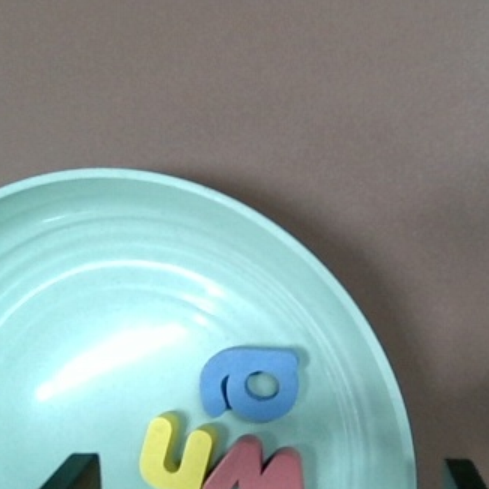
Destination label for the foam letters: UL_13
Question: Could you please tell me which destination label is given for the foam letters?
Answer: The destination label for the foam letters is UL_13.

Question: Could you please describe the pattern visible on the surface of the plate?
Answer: Faint concentric rings

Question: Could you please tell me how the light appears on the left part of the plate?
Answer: A bright, glossy reflection

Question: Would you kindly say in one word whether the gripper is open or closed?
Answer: Open

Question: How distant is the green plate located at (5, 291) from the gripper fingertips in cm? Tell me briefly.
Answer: My estimate: 12.2 centimeters.

